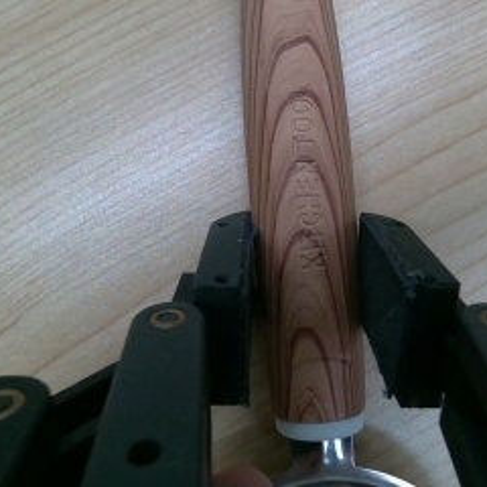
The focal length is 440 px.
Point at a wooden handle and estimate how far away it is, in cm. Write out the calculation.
Location: (295, 118)
Opposite edges: (254, 214), (353, 206)
Apparent size = sqrt((353 - 254)^2 + (214 - 206)^2) = 99 px
Physical size: about 1.9 cm
Distance from the camera = focal length * physical size / apparent size = 440 * 1.9 / 99 = 8.4 cm
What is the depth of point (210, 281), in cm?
7.1
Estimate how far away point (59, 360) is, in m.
0.113
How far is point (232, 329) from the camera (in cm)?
7.2
